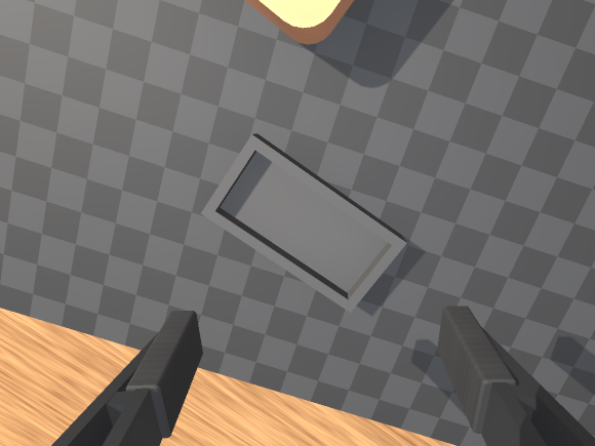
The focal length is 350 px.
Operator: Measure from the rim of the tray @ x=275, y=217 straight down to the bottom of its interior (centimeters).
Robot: 0.8 cm.
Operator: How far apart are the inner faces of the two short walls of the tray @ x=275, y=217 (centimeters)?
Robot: 8.3 cm.
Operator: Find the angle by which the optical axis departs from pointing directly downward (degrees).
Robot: 17 degrees.
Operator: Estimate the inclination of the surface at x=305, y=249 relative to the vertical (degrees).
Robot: 90 degrees.
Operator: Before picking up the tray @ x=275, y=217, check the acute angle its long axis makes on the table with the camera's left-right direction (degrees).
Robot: 34 degrees.
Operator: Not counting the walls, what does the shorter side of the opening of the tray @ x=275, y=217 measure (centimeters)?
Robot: 3.7 cm.
